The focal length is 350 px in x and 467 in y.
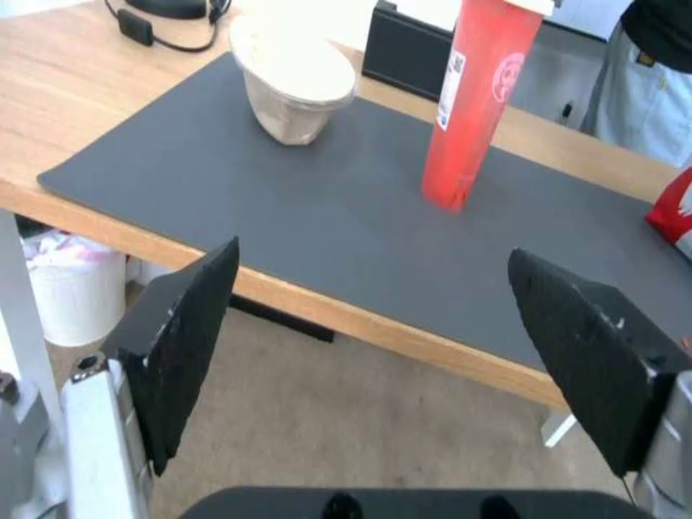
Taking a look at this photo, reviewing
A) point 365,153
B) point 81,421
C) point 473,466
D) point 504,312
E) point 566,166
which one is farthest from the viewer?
point 473,466

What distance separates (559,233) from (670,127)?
933mm

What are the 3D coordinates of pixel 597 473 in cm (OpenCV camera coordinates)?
(90.8, 57.4, 124.6)

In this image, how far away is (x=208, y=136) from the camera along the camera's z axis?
1.287 feet

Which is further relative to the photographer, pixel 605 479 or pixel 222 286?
pixel 605 479

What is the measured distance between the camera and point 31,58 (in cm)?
41.9

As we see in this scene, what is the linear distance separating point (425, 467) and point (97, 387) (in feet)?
3.839

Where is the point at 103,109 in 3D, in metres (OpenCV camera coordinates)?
(-0.259, -0.122, 0.381)

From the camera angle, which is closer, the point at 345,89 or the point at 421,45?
the point at 345,89

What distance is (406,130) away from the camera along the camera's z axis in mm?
546

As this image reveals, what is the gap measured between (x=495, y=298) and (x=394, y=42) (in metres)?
0.464

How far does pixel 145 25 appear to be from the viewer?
19.96 inches

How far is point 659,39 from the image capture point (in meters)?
1.014

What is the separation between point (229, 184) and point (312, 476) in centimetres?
83.7

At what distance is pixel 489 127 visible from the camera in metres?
0.365

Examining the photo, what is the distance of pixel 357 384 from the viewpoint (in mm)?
1226

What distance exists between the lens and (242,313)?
130.2 cm

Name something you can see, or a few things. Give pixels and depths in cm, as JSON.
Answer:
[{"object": "beige pulp bowl", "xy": [295, 73], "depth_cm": 49.4}, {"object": "red paper cup", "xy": [472, 101], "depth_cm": 35.0}]
